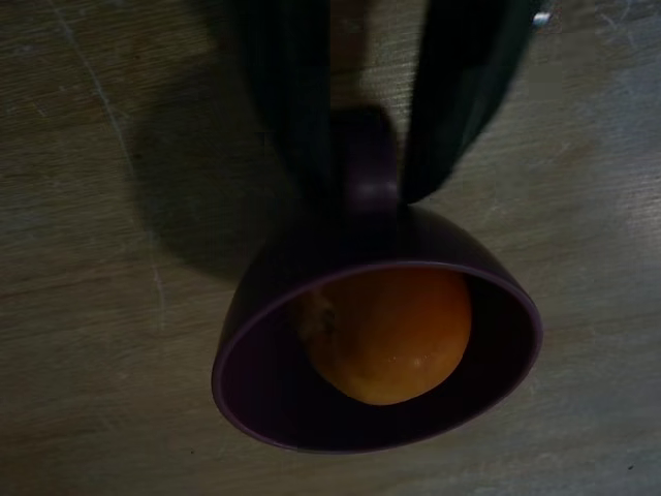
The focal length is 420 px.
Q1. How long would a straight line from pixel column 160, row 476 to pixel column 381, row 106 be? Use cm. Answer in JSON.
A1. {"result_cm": 23.3}

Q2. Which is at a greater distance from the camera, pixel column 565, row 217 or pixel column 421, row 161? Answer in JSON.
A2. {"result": "pixel column 565, row 217"}

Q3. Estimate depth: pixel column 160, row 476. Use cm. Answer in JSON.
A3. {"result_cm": 23.5}

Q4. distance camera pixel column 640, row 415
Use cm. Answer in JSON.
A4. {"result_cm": 24.0}

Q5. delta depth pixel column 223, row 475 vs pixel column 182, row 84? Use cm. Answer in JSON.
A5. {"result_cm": 11.9}

